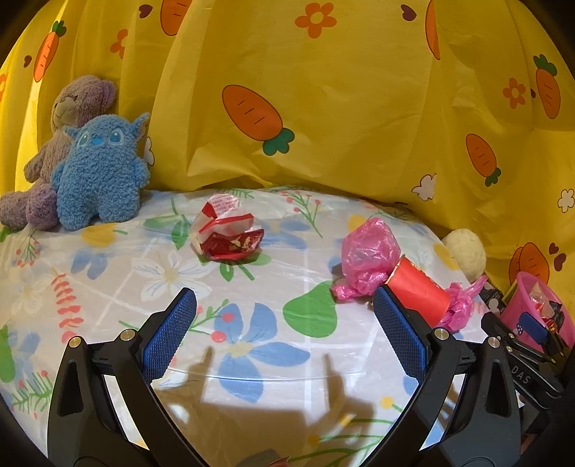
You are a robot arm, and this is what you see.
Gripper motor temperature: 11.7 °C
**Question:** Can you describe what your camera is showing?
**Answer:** My black gripper fingers reach over a floral-patterned cloth with crumpled wrappers and a red object on it, with plush toys to the left and a yellow carrot-print fabric behind.

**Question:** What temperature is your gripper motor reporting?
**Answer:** My gripper motor is reporting 11.7 °C.

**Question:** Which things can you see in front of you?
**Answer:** I can see two plush toys, a red-and-white wrapper, crumpled pink plastic, a red object, a fuzzy cream-colored thing and a pink container on a floral cloth.

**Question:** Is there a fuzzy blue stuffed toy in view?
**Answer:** Yes, there is.

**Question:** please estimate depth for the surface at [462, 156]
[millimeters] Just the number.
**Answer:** 377

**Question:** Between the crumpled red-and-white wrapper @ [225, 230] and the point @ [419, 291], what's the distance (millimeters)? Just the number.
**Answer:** 227

